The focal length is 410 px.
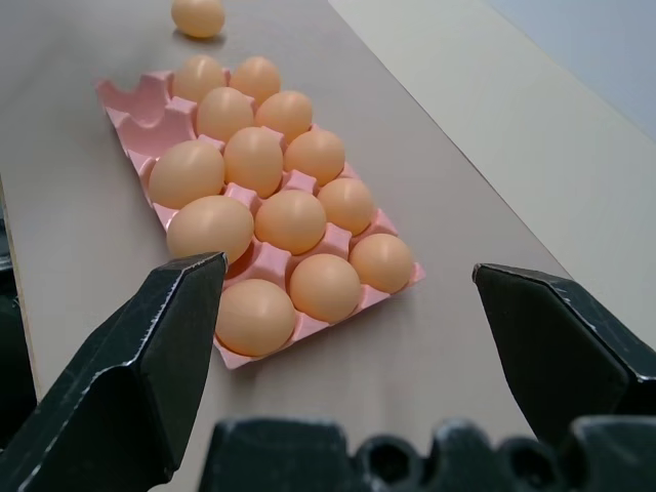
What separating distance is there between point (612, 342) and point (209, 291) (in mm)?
75

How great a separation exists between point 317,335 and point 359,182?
0.338 feet

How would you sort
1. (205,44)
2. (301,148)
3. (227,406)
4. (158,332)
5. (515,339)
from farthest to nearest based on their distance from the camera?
(205,44)
(301,148)
(227,406)
(515,339)
(158,332)

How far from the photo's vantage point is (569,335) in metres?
0.067

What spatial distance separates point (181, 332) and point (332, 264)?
15.5cm

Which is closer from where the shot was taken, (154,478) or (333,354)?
(154,478)

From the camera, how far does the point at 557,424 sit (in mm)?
71

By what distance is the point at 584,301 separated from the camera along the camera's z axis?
7.0 cm

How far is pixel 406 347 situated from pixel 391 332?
0.013m

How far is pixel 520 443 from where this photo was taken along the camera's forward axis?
0.053 m

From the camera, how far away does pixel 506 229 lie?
35.8 centimetres

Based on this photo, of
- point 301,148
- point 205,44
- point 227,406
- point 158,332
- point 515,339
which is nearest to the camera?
point 158,332

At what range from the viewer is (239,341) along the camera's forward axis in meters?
0.196

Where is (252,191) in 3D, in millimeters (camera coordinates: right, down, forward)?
(-44, -34, 253)

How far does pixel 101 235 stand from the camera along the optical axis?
0.801 ft

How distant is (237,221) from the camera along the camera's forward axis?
217mm

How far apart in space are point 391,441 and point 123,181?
0.272 metres

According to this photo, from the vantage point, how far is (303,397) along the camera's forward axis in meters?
0.213

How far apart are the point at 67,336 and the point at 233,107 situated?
176 millimetres

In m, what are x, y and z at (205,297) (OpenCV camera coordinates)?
(-0.025, 0.011, 0.085)

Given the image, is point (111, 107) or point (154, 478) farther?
point (111, 107)

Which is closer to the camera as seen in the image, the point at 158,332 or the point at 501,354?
the point at 158,332

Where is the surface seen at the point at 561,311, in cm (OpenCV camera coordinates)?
(4.1, 1.1, 6.9)
